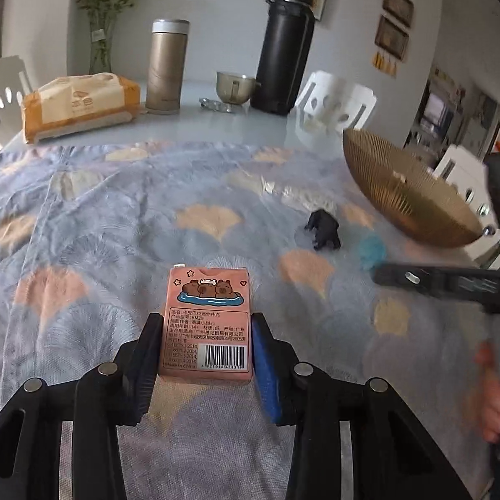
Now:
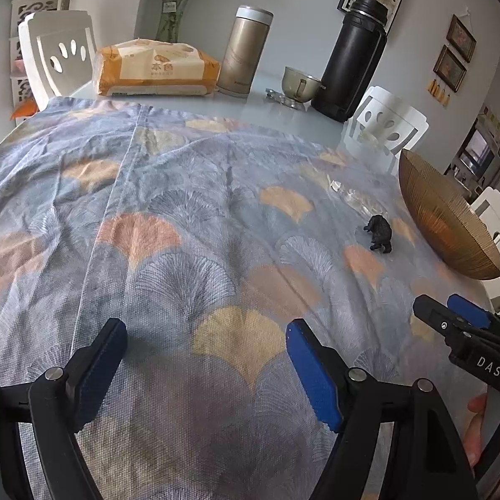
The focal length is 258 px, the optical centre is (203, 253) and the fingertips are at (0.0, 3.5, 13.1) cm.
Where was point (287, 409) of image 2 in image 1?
[212, 454]
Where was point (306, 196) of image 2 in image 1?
[233, 207]
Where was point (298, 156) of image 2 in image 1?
[226, 164]
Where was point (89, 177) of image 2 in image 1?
[9, 238]
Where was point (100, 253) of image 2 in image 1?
[16, 316]
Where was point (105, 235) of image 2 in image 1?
[20, 297]
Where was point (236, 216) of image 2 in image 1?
[148, 250]
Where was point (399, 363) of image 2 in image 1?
[362, 374]
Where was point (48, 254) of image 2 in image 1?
out of view
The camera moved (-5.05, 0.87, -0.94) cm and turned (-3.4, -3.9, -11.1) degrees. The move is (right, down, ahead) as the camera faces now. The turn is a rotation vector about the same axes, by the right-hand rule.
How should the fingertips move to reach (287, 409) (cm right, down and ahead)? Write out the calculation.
Match in image 1: (212, 454)
Lens distortion: too large to triangulate
Depth by eye ≈ 11.0 cm
Right of the camera ≈ 4.3 cm
Down from the camera ≈ 8.0 cm
From the fingertips = (right, down, depth) − fingertips = (4.3, 8.0, 11.0) − (0.0, 3.5, 13.1) = (4.3, 4.5, -2.1) cm
Between the fingers? no
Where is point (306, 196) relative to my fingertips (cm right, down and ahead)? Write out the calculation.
Match in image 1: (233, 207)
Lens distortion: too large to triangulate
Depth by eye ≈ 24.1 cm
Right of the camera ≈ 10.4 cm
Down from the camera ≈ -5.8 cm
From the fingertips = (right, down, depth) − fingertips = (10.4, -5.8, 24.1) − (0.0, 3.5, 13.1) = (10.4, -9.3, 11.0) cm
Between the fingers? no
